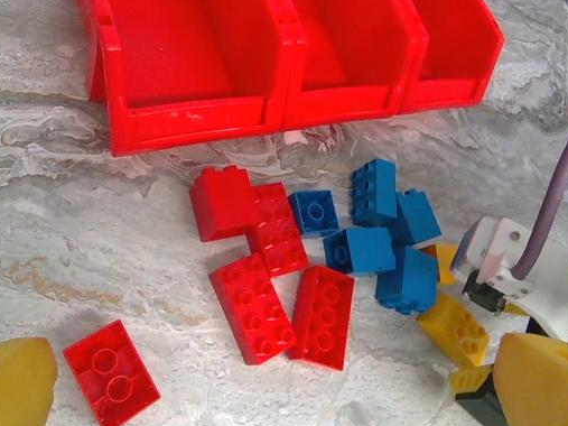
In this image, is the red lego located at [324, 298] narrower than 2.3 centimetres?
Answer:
No.
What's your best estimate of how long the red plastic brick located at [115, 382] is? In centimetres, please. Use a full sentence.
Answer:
Lengthwise, the red plastic brick located at [115, 382] comes in at around 4.7 centimetres.
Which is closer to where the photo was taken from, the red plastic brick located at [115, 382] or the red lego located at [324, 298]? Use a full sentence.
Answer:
The nearer to the camera, of the red plastic brick located at [115, 382] and the red lego located at [324, 298], is the red plastic brick.
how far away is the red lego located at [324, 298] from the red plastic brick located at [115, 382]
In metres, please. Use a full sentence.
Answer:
As the crow flies, the red plastic brick located at [115, 382] to the red lego located at [324, 298] is 0.140 metres.
